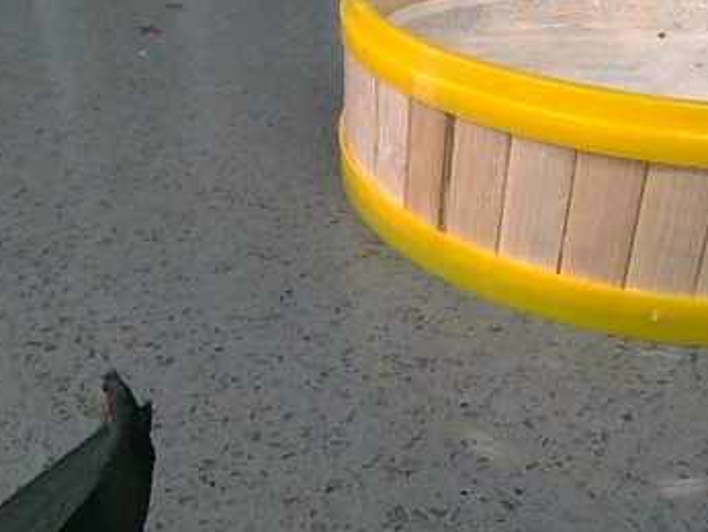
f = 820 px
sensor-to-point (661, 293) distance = 21 cm.
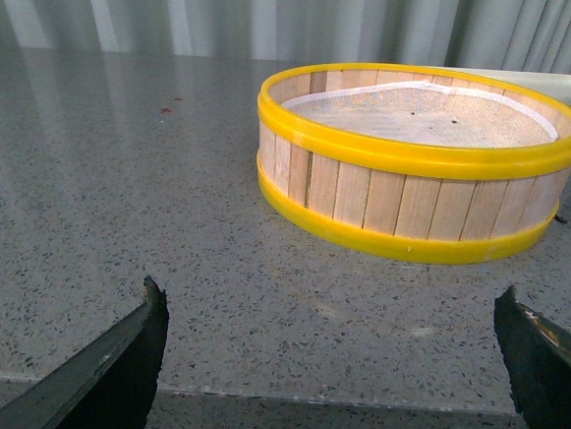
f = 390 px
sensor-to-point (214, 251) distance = 23 cm.
